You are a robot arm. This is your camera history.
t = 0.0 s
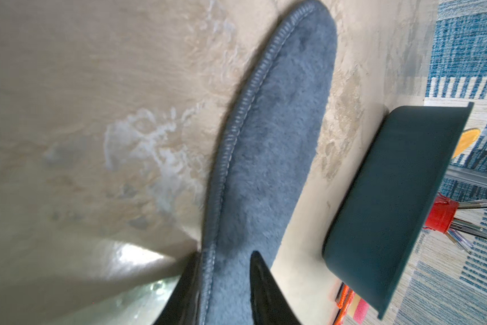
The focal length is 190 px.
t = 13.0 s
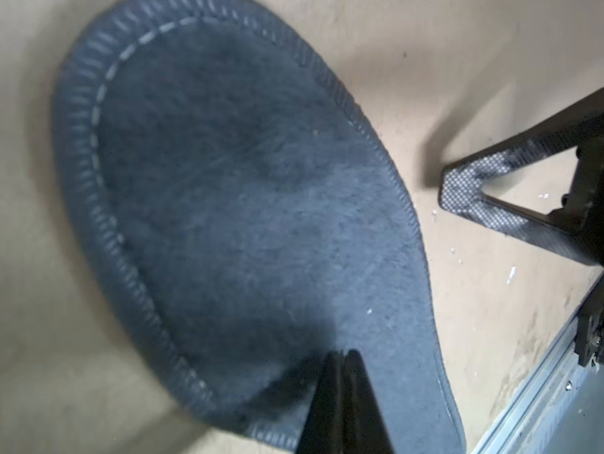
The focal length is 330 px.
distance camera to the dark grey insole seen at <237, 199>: 7.6 centimeters
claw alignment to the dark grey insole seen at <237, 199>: left by 2.6 centimeters, then up by 5.0 centimeters
